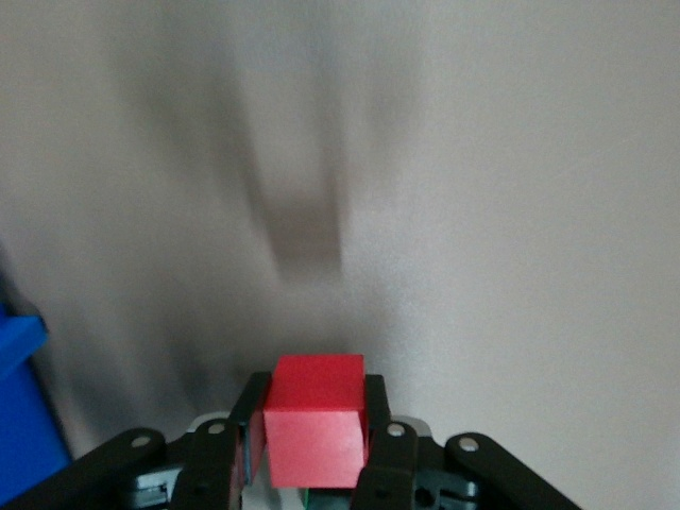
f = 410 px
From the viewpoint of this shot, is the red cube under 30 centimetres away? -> yes
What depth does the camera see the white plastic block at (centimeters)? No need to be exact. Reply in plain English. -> I don't see any white plastic block in this image.
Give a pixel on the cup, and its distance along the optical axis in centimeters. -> I don't see any cup in this image.
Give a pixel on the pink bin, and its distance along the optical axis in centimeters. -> I don't see the pink bin anywhere in the frame.
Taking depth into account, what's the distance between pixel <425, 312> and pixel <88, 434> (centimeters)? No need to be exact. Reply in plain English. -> I get 24 centimetres.
